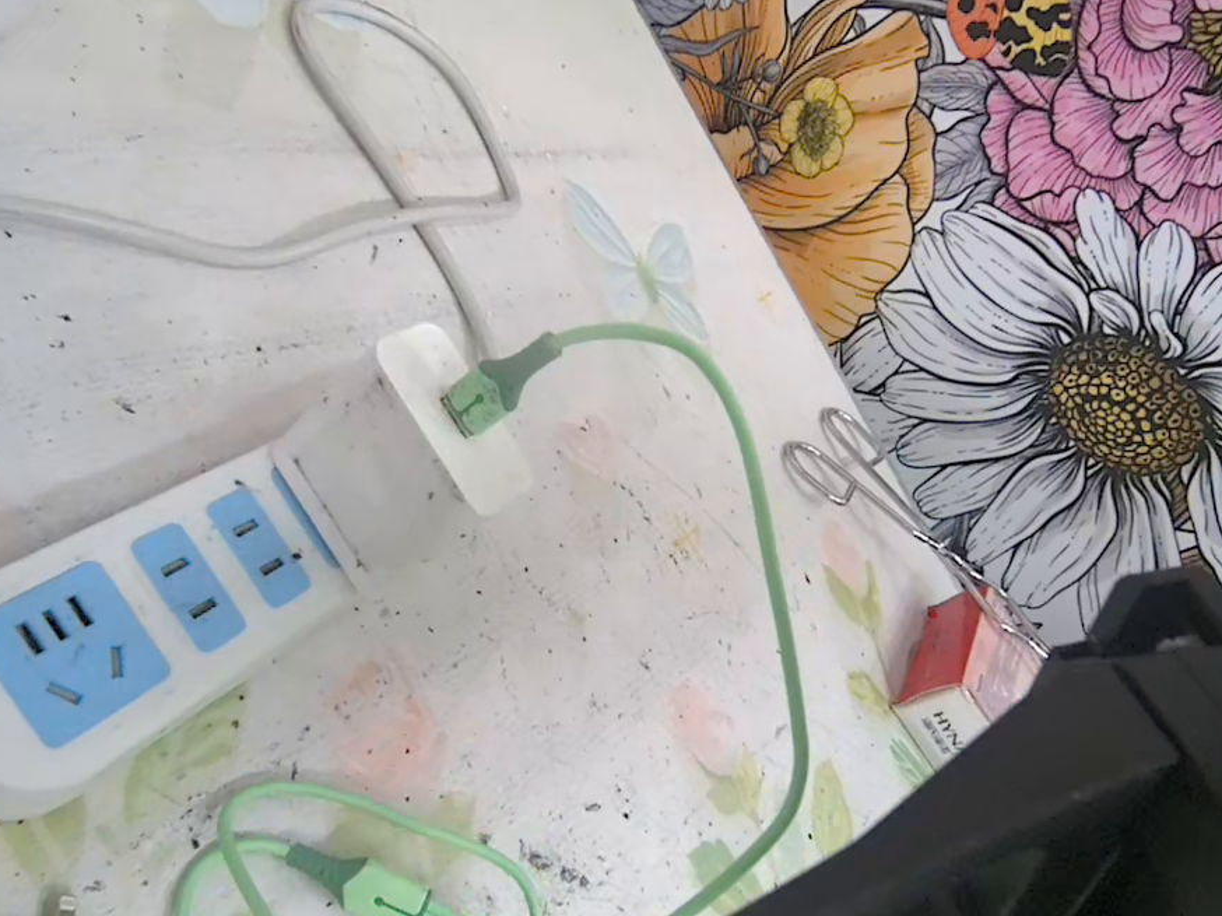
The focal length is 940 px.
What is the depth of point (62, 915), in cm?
22.7
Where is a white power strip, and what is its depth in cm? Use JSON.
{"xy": [122, 625], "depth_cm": 24.2}
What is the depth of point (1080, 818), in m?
0.14
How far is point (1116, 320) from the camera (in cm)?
63.2
